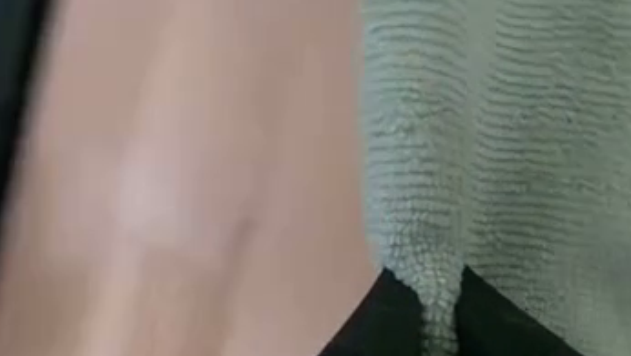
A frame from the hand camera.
Calculate the distance from pixel (x=88, y=170) to pixel (x=527, y=351). In centimetres, please.
15.8 centimetres
As seen in the photo, which lies farther from the camera: pixel (x=343, y=88) or pixel (x=527, y=351)?
pixel (x=343, y=88)
Estimate depth: pixel (x=241, y=79). In centimetres, please.
17.4 centimetres
I'm trying to figure out how much farther back pixel (x=72, y=223) is than pixel (x=341, y=276). Any idea? In centimetres, please.
3.8 centimetres
If you measured straight from pixel (x=265, y=218) to pixel (x=341, y=276) with a ruler, what would you get? In centimetres, please.
2.8 centimetres
Depth to pixel (x=88, y=170), please. In centimetres, please.
19.1 centimetres
